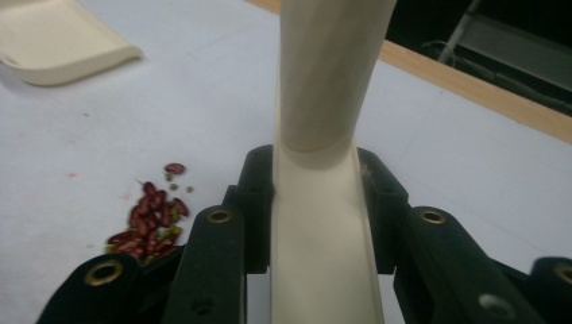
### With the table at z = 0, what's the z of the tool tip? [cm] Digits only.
8.8

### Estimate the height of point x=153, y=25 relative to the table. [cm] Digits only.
0.0

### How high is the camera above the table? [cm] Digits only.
17.7

